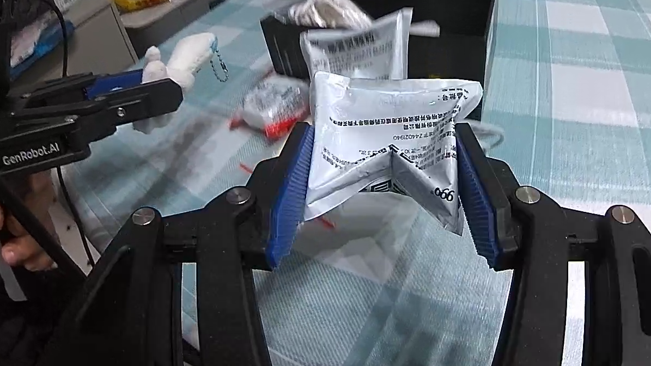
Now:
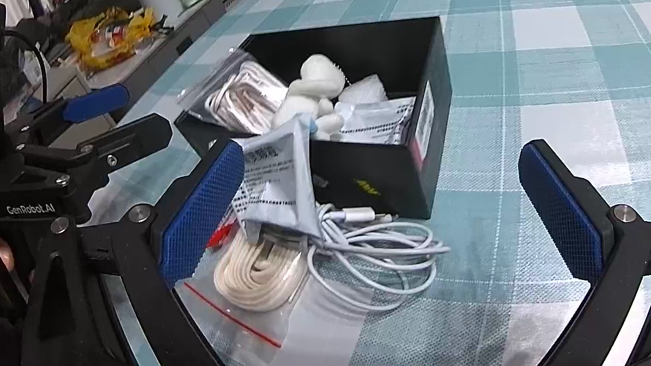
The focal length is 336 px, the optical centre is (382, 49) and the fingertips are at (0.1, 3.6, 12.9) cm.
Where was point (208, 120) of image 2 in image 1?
[294, 23]
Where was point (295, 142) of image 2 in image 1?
[397, 29]
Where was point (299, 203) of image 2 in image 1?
[393, 76]
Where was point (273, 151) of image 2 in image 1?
[371, 38]
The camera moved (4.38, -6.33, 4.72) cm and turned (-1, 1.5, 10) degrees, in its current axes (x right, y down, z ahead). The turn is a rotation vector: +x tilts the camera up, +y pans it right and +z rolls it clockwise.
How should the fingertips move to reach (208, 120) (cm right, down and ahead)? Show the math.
Match in image 1: (294, 23)
Lens distortion: too large to triangulate
Depth by eye ≈ 21.9 cm
Right of the camera ≈ -12.8 cm
Down from the camera ≈ 5.2 cm
Offset = (right, down, depth) - fingertips = (-12.8, 5.2, 21.9) - (0.1, 3.6, 12.9) = (-12.9, 1.6, 9.0) cm
Between the fingers? no
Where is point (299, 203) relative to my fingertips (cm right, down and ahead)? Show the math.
Match in image 1: (393, 76)
Lens distortion: too large to triangulate
Depth by eye ≈ 14.8 cm
Right of the camera ≈ -4.1 cm
Down from the camera ≈ 7.5 cm
Offset = (right, down, depth) - fingertips = (-4.1, 7.5, 14.8) - (0.1, 3.6, 12.9) = (-4.2, 3.9, 1.9) cm
Between the fingers? no
